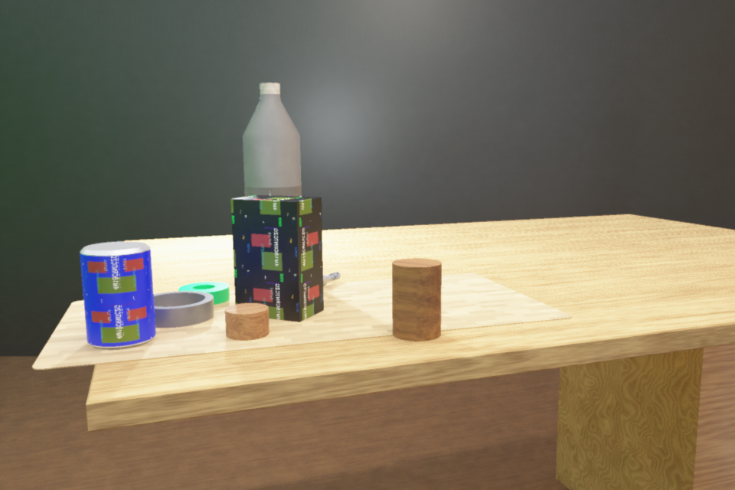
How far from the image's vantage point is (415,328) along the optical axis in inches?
28.82

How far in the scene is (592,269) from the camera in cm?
113.8

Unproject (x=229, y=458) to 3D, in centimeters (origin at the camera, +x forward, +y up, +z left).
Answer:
(222.6, -72.8, 47.2)

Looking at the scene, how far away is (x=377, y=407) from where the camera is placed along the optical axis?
263.6 cm

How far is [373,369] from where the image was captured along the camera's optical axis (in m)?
0.657

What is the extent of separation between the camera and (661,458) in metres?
1.621

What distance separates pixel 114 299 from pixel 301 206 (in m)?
0.240

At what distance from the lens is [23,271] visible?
10.630 ft

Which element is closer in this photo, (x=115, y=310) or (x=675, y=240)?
(x=115, y=310)

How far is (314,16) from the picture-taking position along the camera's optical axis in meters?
3.023

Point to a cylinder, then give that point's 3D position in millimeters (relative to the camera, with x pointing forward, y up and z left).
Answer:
(246, 321), at (739, -87, 137)

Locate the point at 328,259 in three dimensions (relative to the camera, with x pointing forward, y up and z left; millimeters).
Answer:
(1255, -27, 74)

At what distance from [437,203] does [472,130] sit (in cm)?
38.0

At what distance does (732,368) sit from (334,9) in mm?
2269

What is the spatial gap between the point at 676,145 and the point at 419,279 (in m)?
2.797

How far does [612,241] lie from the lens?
4.723ft

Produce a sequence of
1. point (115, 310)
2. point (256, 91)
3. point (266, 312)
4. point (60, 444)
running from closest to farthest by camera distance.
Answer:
1. point (115, 310)
2. point (266, 312)
3. point (60, 444)
4. point (256, 91)

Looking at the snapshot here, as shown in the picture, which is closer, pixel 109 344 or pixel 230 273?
pixel 109 344
